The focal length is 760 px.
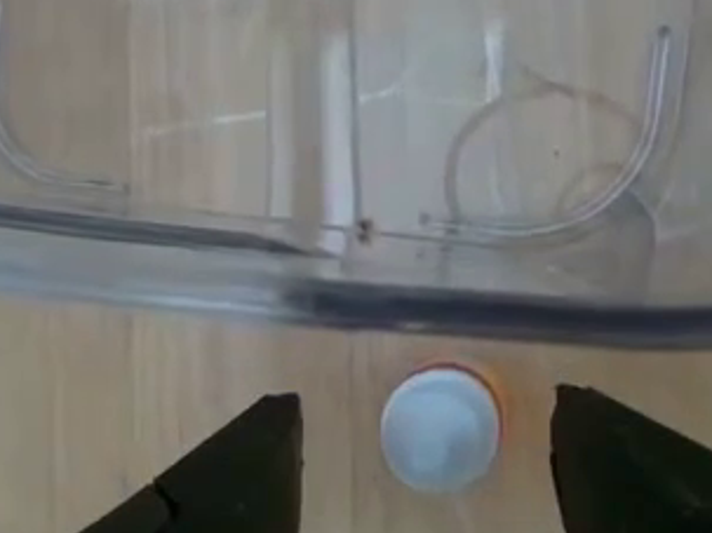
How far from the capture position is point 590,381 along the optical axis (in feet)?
0.440

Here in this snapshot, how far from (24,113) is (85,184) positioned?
0.074 feet

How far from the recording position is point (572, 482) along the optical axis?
0.096 m

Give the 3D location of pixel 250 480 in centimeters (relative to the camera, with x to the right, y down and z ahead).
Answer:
(-1.1, 2.1, 7.5)

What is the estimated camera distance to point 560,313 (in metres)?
0.135

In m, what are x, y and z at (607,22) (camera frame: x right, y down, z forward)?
(0.045, -0.044, 0.136)

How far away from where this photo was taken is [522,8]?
0.459 feet

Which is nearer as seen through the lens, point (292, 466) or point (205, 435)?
point (292, 466)

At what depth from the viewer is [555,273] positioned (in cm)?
13.5

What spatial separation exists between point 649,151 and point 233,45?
0.082 meters

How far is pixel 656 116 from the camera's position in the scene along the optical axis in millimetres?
134

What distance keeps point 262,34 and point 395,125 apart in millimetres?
33

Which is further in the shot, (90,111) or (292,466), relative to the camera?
(90,111)

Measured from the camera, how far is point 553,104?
0.452 ft

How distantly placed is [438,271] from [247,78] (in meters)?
0.054

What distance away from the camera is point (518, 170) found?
0.138 m

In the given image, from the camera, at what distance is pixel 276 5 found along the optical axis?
5.92 inches

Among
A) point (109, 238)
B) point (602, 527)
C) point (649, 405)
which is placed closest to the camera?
point (602, 527)

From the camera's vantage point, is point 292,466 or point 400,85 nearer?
point 292,466

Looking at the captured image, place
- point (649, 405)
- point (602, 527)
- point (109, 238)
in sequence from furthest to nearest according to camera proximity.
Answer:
point (109, 238)
point (649, 405)
point (602, 527)

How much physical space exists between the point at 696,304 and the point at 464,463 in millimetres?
55

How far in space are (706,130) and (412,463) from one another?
78 millimetres

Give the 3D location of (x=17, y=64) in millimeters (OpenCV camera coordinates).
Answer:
(-73, -44, 163)
